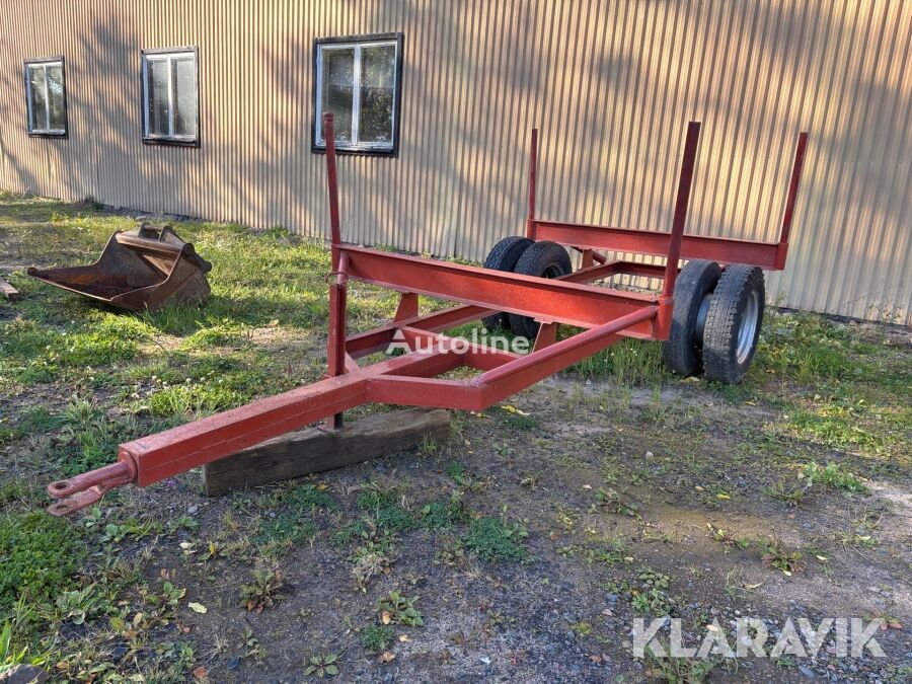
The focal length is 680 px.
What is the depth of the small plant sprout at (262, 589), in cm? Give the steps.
Edges: (261, 566), (261, 611)
Physical size ~ 15.3 cm
Size in the image = 611 - 566 = 45 px
Distance from the camera = focal length * physical size / size in the image = 680 * 15.3 / 45 = 231.2 cm
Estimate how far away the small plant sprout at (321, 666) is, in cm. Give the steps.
Edges: (304, 670), (338, 670)
Physical size ~ 10.3 cm
Size in the image = 338 - 304 = 34 px
Distance from the camera = focal length * physical size / size in the image = 680 * 10.3 / 34 = 206.0 cm
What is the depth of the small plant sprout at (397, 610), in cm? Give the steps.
Edges: (378, 613), (421, 613)
Physical size ~ 14.2 cm
Size in the image = 421 - 378 = 43 px
Distance from the camera = focal length * physical size / size in the image = 680 * 14.2 / 43 = 224.6 cm
